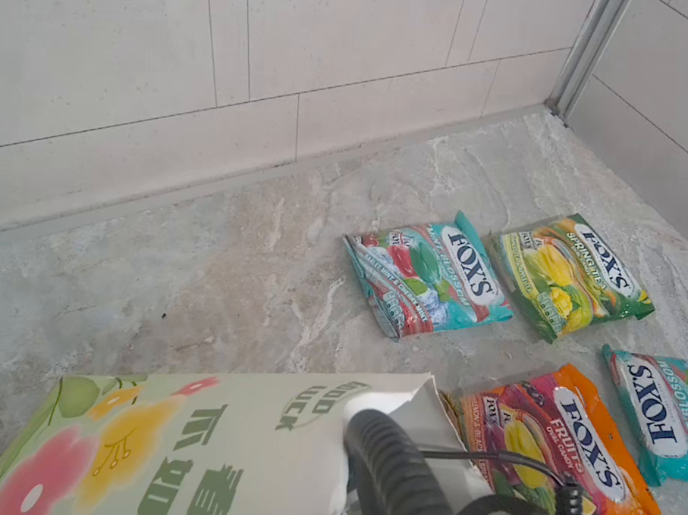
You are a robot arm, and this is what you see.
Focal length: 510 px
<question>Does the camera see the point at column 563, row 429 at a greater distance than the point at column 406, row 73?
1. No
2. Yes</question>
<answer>1. No</answer>
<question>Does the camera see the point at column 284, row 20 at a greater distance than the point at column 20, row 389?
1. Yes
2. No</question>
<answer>1. Yes</answer>
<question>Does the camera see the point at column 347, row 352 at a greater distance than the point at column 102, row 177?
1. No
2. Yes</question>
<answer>1. No</answer>
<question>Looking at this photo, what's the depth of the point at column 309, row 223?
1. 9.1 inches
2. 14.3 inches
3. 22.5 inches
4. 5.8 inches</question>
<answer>3. 22.5 inches</answer>
